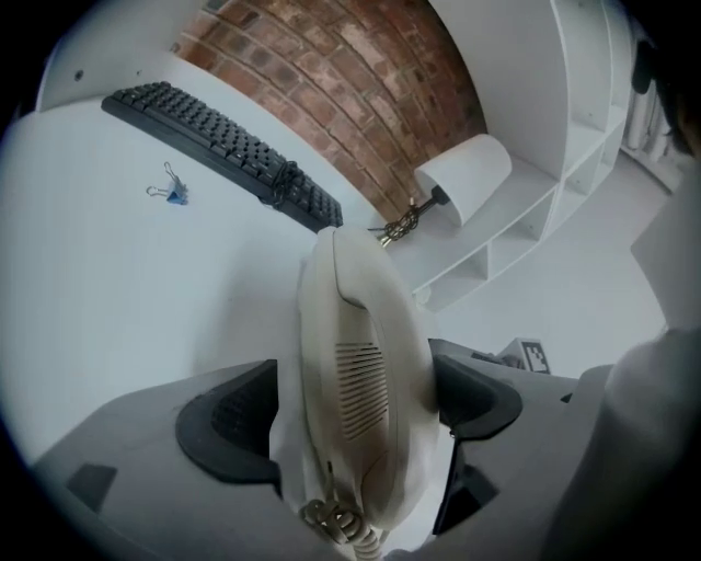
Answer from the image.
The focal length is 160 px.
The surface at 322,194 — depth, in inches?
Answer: Close to 11.6 in.
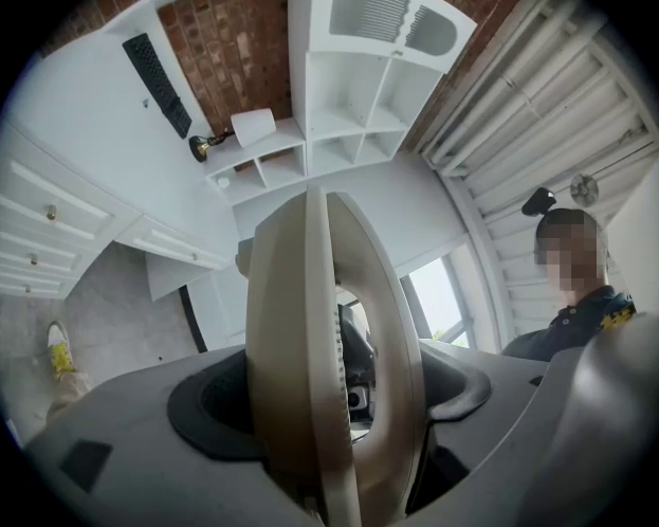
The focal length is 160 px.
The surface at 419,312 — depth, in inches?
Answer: Close to 61.5 in.
